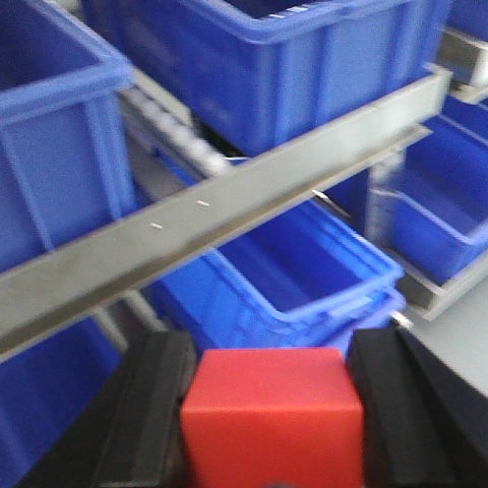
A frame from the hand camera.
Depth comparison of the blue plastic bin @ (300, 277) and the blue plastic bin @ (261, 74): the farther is the blue plastic bin @ (300, 277).
